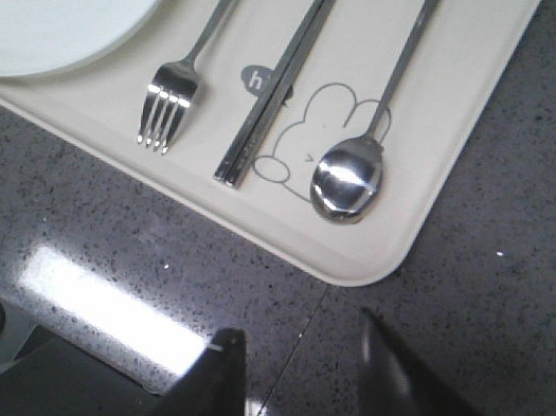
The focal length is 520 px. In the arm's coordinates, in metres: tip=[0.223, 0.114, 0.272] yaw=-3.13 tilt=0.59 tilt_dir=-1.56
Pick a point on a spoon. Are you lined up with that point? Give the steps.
Spoon: pixel (348, 173)
Spot straight below the gripper: (307, 353)
Error right in the picture: about 0.024 m
Error up in the picture: about 0.092 m
Picture right, in the arm's axes = (cos(yaw), sin(yaw)) = (cos(-3.13), sin(-3.13)) = (-1.000, -0.012)
Picture up, in the arm's axes = (-sin(yaw), cos(yaw)) = (0.012, -1.000)
Move = error right * picture right + error up * picture up = 0.024 * (-1.000, -0.012) + 0.092 * (0.012, -1.000) = (-0.023, -0.092) m
Goal = tip + move = (0.223, 0.114) + (-0.023, -0.092) = (0.200, 0.022) m
Length of the move = sqrt((-0.023)^2 + (-0.092)^2) = 0.095 m
Lined up (within 0.02 m)? 0.095 >= 0.02, so no
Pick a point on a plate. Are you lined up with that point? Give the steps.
Plate: pixel (21, 26)
Spot straight below the gripper: (307, 353)
Error right in the picture: about -0.158 m
Error up in the picture: about 0.182 m
Picture right, in the arm's axes = (cos(yaw), sin(yaw)) = (cos(-3.13), sin(-3.13)) = (-1.000, -0.012)
Picture up, in the arm's axes = (-sin(yaw), cos(yaw)) = (0.012, -1.000)
Move = error right * picture right + error up * picture up = -0.158 * (-1.000, -0.012) + 0.182 * (0.012, -1.000) = (0.160, -0.180) m
Goal = tip + move = (0.223, 0.114) + (0.160, -0.180) = (0.383, -0.066) m
Length of the move = sqrt(0.160^2 + (-0.180)^2) = 0.241 m
Lined up (within 0.02 m)? 0.241 >= 0.02, so no
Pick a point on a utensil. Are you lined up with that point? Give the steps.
Utensil: pixel (175, 85)
Spot straight below the gripper: (307, 353)
Error right in the picture: about -0.067 m
Error up in the picture: about 0.141 m
Picture right, in the arm's axes = (cos(yaw), sin(yaw)) = (cos(-3.13), sin(-3.13)) = (-1.000, -0.012)
Picture up, in the arm's axes = (-sin(yaw), cos(yaw)) = (0.012, -1.000)
Move = error right * picture right + error up * picture up = -0.067 * (-1.000, -0.012) + 0.141 * (0.012, -1.000) = (0.069, -0.140) m
Goal = tip + move = (0.223, 0.114) + (0.069, -0.140) = (0.292, -0.026) m
Length of the move = sqrt(0.069^2 + (-0.140)^2) = 0.156 m
Lined up (within 0.02 m)? 0.156 >= 0.02, so no
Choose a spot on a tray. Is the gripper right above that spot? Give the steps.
Tray: pixel (90, 104)
Spot straight below the gripper: (307, 353)
Error right in the picture: about -0.118 m
Error up in the picture: about 0.137 m
Picture right, in the arm's axes = (cos(yaw), sin(yaw)) = (cos(-3.13), sin(-3.13)) = (-1.000, -0.012)
Picture up, in the arm's axes = (-sin(yaw), cos(yaw)) = (0.012, -1.000)
Move = error right * picture right + error up * picture up = -0.118 * (-1.000, -0.012) + 0.137 * (0.012, -1.000) = (0.120, -0.136) m
Goal = tip + move = (0.223, 0.114) + (0.120, -0.136) = (0.343, -0.022) m
Length of the move = sqrt(0.120^2 + (-0.136)^2) = 0.181 m
Lined up (within 0.02 m)? 0.181 >= 0.02, so no
